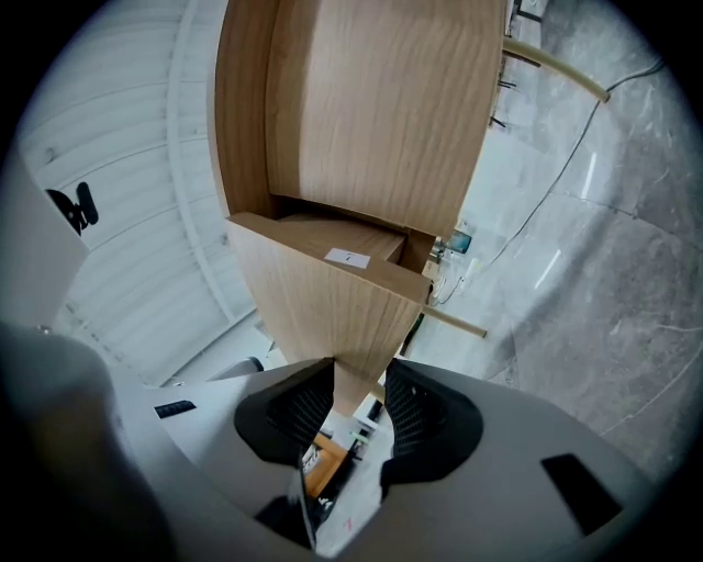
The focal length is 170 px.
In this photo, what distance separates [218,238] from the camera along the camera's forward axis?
6.261 feet

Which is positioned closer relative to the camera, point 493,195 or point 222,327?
point 493,195

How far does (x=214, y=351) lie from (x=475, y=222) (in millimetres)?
4057

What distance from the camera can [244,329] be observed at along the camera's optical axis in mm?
2534

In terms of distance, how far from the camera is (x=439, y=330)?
1.282m

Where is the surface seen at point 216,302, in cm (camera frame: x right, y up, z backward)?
(-234.7, -37.5, -223.1)

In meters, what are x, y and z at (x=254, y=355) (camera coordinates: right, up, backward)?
(-1.660, -1.193, -2.235)

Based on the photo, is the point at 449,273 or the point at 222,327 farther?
the point at 222,327

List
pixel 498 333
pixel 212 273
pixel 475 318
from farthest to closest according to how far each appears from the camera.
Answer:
pixel 212 273, pixel 475 318, pixel 498 333

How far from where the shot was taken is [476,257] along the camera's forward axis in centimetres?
108.9

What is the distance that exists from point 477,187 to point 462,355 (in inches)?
51.20

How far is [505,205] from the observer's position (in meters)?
0.756

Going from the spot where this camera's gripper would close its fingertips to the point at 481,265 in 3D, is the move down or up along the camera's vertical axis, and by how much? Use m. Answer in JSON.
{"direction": "up", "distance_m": 0.146}

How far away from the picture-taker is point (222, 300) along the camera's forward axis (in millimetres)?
2122

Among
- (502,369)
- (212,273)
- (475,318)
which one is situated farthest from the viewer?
(212,273)

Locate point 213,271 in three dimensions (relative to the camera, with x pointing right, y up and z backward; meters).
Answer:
(-2.186, 0.121, -2.019)

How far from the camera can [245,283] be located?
8.617 feet

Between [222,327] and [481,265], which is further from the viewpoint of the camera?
[222,327]

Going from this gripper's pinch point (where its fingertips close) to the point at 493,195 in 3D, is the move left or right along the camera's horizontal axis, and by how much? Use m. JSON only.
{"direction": "right", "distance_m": 1.080}

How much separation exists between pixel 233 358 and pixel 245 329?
0.557 meters

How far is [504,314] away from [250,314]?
3526mm

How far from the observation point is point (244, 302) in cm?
273.1

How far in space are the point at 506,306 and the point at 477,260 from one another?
0.661 metres

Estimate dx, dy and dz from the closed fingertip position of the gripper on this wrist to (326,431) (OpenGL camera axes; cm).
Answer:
(-39.5, -182.2, -149.0)

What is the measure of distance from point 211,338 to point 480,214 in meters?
3.922

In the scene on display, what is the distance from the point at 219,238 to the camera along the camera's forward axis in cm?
192.4

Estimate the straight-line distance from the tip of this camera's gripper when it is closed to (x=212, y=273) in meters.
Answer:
2.909
